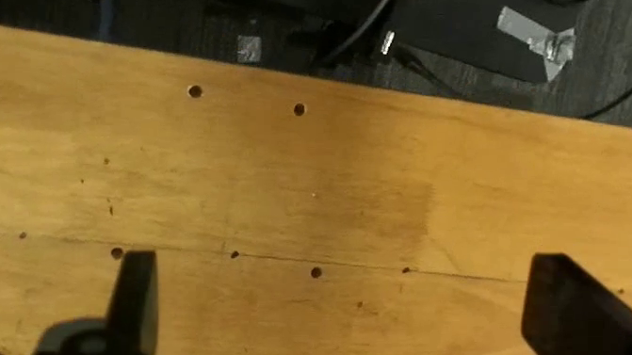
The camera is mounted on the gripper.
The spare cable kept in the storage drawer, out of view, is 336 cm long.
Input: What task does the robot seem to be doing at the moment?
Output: No clear task; nothing is being handled
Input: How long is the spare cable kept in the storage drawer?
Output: 336 cm
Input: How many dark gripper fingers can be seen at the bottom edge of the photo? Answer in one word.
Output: Two
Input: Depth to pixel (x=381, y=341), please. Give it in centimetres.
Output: roughly 58.9 centimetres
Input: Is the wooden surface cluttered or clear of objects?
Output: The wooden surface is clear of objects.
